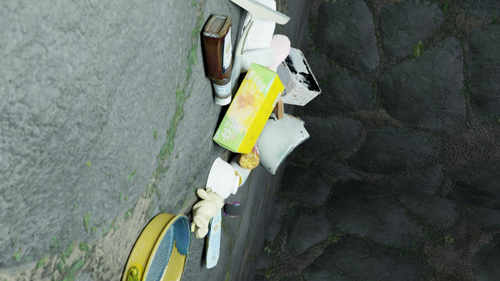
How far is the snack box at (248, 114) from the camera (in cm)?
90.2
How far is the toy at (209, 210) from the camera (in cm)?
80.0
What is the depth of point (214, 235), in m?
0.970
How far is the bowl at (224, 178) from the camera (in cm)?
92.5
